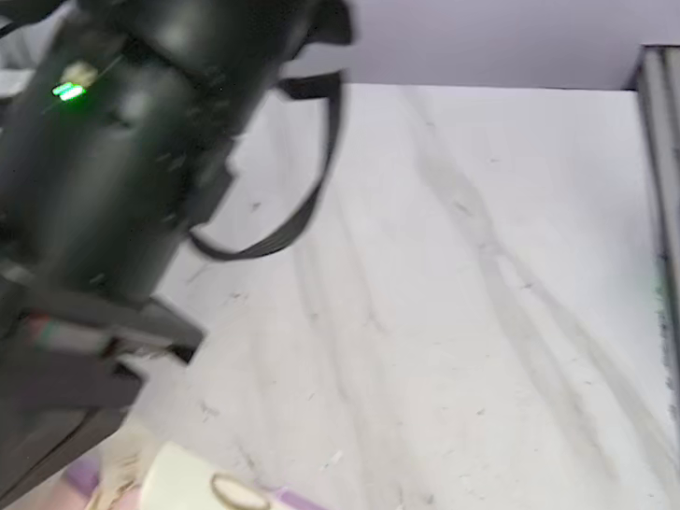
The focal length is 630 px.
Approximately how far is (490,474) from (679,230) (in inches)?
9.46

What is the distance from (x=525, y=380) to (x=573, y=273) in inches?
3.85

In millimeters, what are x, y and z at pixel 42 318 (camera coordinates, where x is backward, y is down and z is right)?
(-134, 13, -66)

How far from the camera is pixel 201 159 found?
167mm

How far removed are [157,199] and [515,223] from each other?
375mm

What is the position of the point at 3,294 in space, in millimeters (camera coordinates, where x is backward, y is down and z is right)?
(-123, 8, -69)

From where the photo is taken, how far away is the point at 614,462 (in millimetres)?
349

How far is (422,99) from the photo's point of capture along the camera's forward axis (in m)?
0.628

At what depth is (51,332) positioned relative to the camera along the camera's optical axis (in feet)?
0.456

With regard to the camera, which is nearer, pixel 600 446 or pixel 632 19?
pixel 600 446

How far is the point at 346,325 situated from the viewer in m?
0.431

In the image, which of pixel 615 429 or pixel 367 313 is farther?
pixel 367 313

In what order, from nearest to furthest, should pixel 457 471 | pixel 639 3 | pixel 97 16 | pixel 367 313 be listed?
1. pixel 97 16
2. pixel 457 471
3. pixel 367 313
4. pixel 639 3

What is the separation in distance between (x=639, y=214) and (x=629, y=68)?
242mm

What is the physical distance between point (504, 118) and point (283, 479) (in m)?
0.380

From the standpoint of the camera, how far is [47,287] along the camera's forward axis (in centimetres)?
13.1

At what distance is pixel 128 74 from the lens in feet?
0.514

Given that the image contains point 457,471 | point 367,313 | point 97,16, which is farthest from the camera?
point 367,313

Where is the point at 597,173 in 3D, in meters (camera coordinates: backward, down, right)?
(-0.529, -0.058, 0.202)

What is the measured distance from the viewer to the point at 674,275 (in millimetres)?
449

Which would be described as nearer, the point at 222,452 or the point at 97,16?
the point at 97,16

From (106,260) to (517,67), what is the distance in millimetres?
614

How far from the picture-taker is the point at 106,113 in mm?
155
